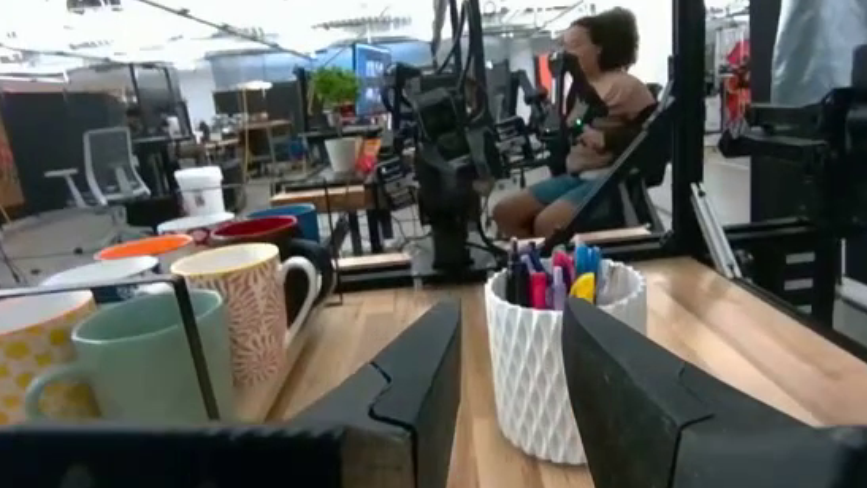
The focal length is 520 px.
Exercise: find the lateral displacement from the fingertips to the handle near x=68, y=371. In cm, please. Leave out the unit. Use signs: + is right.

-25.5

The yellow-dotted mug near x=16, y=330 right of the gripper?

no

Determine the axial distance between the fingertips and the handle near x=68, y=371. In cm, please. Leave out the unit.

16.2

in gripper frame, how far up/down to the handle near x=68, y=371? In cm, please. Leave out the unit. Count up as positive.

-12.8

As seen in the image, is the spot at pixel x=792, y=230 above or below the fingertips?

above

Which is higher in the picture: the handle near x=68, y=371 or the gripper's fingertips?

the gripper's fingertips

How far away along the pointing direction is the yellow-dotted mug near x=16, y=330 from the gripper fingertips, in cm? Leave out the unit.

17.2

